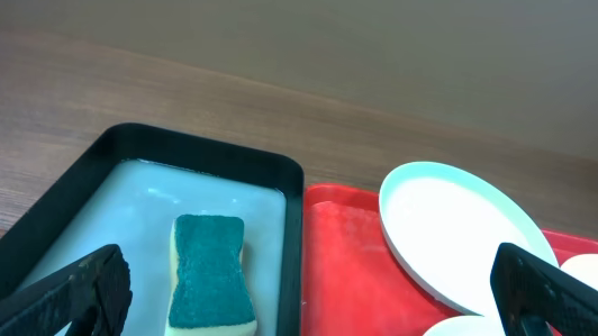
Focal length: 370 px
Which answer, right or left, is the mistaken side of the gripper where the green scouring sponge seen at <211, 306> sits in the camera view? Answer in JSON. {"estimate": "right"}
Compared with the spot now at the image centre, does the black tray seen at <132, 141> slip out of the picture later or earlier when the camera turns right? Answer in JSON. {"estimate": "earlier"}
